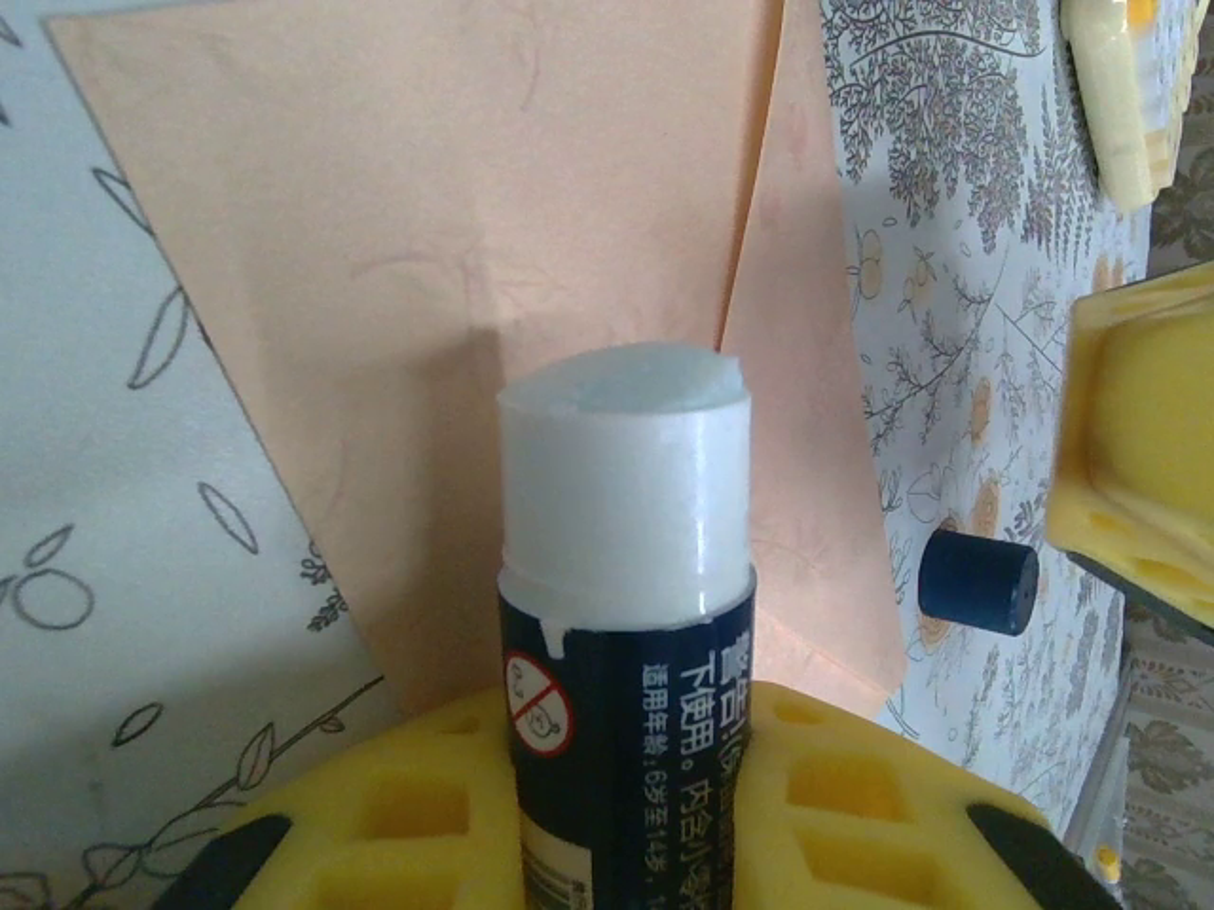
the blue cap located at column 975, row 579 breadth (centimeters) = 2.9
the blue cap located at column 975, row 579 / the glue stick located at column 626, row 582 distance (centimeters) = 16.8
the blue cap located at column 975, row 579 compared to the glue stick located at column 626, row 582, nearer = glue stick
